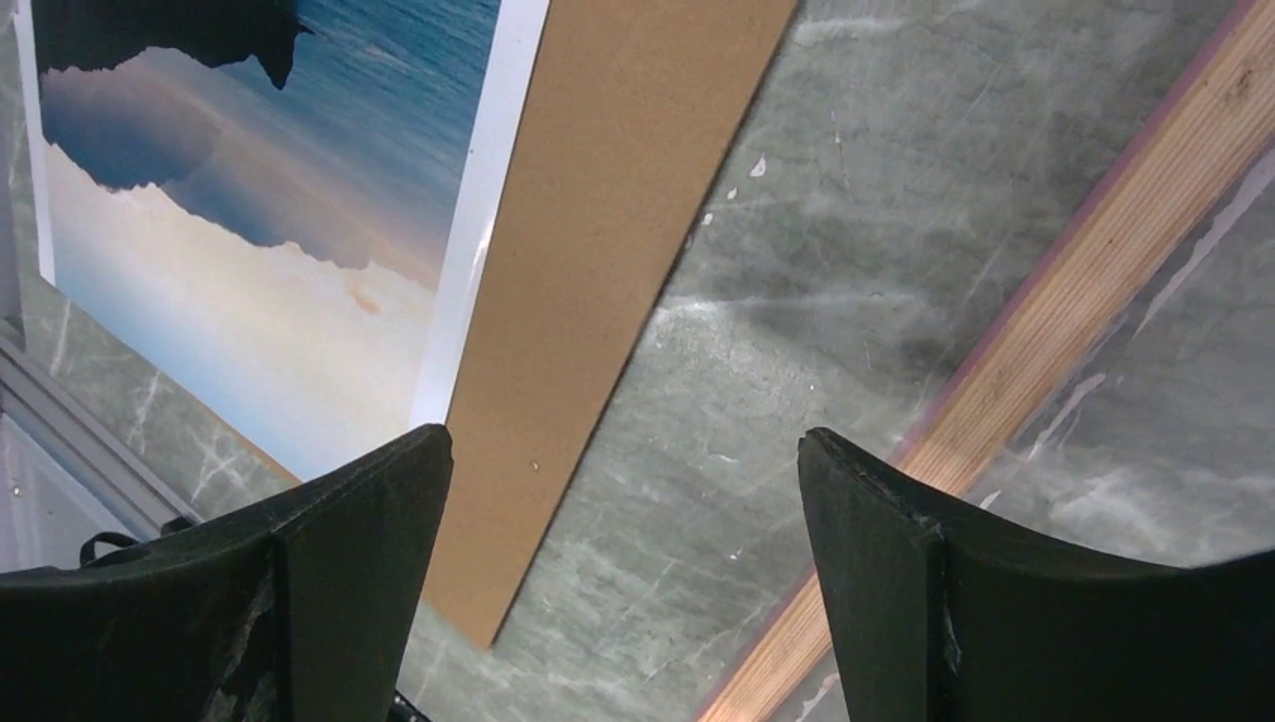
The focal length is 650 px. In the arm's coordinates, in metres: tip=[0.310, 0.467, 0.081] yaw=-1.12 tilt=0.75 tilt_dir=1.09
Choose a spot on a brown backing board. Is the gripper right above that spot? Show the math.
Brown backing board: at (648, 66)
Spot straight below the gripper: (731, 366)
Gap right in the image ~ -0.026 m
Gap up in the image ~ 0.087 m
Image right, in the arm's axes = (cos(yaw), sin(yaw)) = (cos(-1.12), sin(-1.12)) = (0.436, -0.900)
Image up, in the arm's axes = (-sin(yaw), cos(yaw)) = (0.900, 0.436)
Move = gap right * image right + gap up * image up = -0.026 * (0.436, -0.900) + 0.087 * (0.900, 0.436) = (0.067, 0.061) m
Goal = tip + move = (0.310, 0.467) + (0.067, 0.061) = (0.377, 0.528) m
Length of the move = sqrt(0.067**2 + 0.061**2) = 0.091 m
Lined up (within 0.02 m)? 0.091 >= 0.02, so no
